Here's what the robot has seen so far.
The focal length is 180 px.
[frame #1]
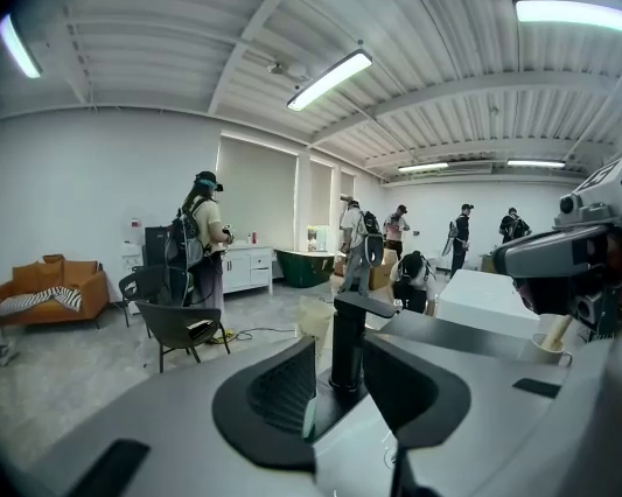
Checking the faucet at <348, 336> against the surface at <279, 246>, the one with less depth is the faucet at <348, 336>.
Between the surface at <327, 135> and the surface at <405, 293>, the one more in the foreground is the surface at <405, 293>.
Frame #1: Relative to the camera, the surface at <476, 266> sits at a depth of 3.24 m.
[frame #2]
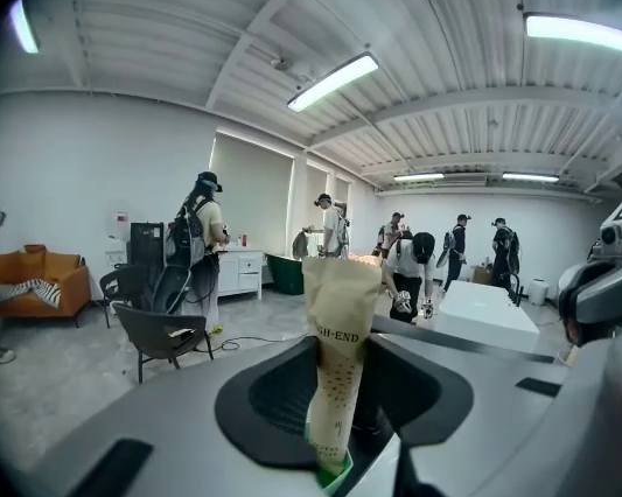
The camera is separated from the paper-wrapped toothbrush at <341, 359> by 0.08 m.
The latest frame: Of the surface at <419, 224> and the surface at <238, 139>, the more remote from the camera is the surface at <419, 224>.
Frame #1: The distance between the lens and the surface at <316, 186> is 3.82 m.
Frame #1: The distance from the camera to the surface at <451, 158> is 3.06 m.
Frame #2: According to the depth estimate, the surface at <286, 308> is 2.35 m from the camera.
